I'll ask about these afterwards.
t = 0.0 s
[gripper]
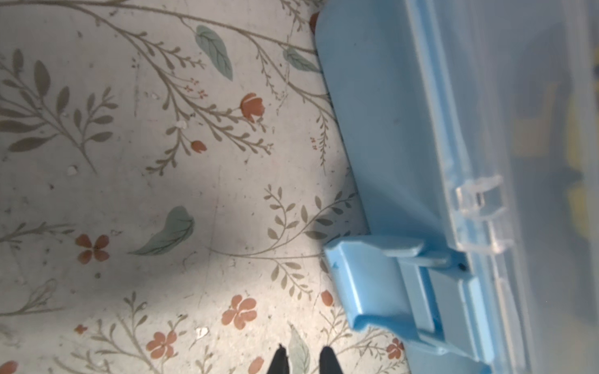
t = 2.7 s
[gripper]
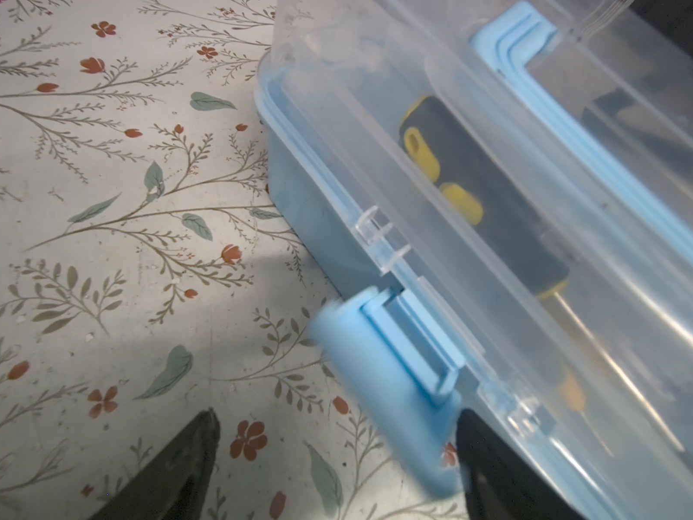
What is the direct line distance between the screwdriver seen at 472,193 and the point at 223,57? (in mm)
Going straight from the screwdriver seen at 472,193 to the point at 223,57 covers 243 millimeters.
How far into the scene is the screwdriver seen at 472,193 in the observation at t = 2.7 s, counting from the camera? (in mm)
From the lens, the screwdriver seen at 472,193 in the observation at t = 2.7 s is about 101 millimeters away.
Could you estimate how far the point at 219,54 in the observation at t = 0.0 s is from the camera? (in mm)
The depth of the point at 219,54 in the observation at t = 0.0 s is 129 millimeters.
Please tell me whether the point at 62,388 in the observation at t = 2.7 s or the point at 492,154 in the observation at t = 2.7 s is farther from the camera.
Comparing the point at 62,388 in the observation at t = 2.7 s with the point at 492,154 in the observation at t = 2.7 s, the object at greater depth is the point at 62,388 in the observation at t = 2.7 s.
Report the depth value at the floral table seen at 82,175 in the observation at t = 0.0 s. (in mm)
From the lens, the floral table seen at 82,175 in the observation at t = 0.0 s is about 111 millimeters away.
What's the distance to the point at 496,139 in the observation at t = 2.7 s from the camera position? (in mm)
Relative to the camera, the point at 496,139 in the observation at t = 2.7 s sits at a depth of 87 millimeters.
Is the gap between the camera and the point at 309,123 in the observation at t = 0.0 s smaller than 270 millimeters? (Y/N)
Y.
